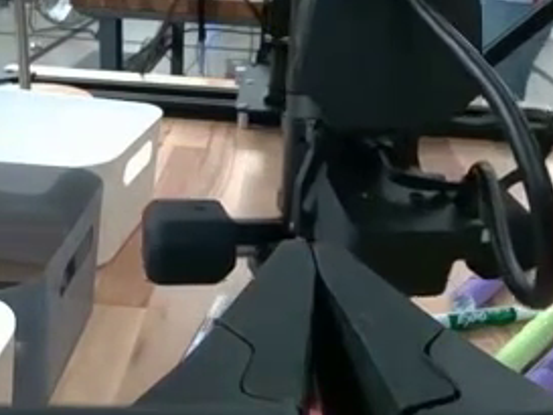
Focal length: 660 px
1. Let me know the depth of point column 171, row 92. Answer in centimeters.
80.5 centimeters
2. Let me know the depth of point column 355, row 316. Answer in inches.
3.1 inches
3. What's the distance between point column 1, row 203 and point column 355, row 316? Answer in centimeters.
38.1 centimeters
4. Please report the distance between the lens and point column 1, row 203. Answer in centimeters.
41.2 centimeters
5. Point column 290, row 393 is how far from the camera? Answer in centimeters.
6.1 centimeters
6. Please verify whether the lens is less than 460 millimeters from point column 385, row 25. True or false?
true
